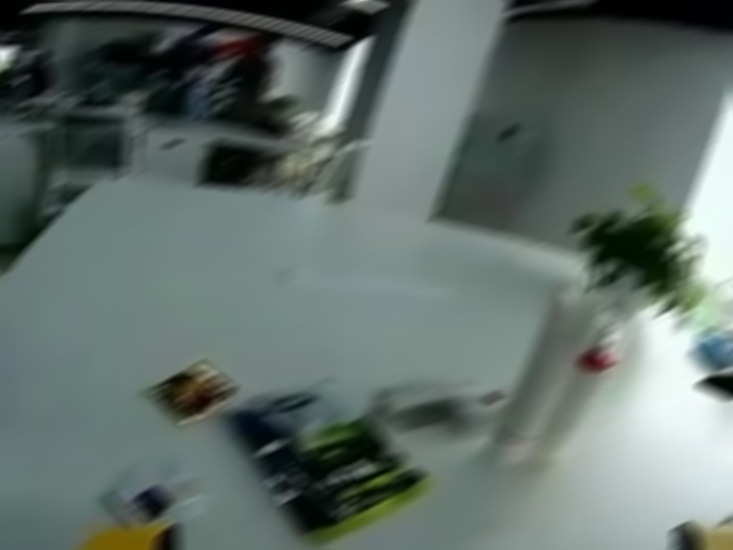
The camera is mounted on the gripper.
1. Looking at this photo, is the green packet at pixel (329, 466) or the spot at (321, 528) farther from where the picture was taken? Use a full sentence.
Looking at the green packet at pixel (329, 466) and the spot at (321, 528), the one further back is the green packet at pixel (329, 466).
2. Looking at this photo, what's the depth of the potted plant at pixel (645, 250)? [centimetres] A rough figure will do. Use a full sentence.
The potted plant at pixel (645, 250) lies at roughly 92 centimetres from the camera.
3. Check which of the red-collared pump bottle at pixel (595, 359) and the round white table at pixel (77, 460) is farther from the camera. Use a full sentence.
Between the red-collared pump bottle at pixel (595, 359) and the round white table at pixel (77, 460), the more distant from the lens is the red-collared pump bottle.
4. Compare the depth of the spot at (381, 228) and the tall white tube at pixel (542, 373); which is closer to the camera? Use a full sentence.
Between the spot at (381, 228) and the tall white tube at pixel (542, 373), the one closer to the camera is the tall white tube at pixel (542, 373).
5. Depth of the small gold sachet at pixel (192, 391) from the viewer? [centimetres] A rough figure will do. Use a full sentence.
Along the camera's viewing axis, the small gold sachet at pixel (192, 391) is 36 centimetres out.
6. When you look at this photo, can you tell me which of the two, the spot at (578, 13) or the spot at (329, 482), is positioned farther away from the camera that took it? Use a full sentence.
Of the spot at (578, 13) and the spot at (329, 482), the one sitting further away is the spot at (578, 13).
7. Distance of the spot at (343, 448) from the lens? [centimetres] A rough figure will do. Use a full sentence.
The spot at (343, 448) appears at a camera distance of 34 centimetres.
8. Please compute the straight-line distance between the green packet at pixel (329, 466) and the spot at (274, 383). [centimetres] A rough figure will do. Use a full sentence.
Measured in 3D, the distance from the green packet at pixel (329, 466) to the spot at (274, 383) is 12 centimetres.
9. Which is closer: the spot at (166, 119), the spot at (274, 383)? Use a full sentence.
The spot at (166, 119) and the spot at (274, 383) differ in depth, and the closer of them is the spot at (274, 383).
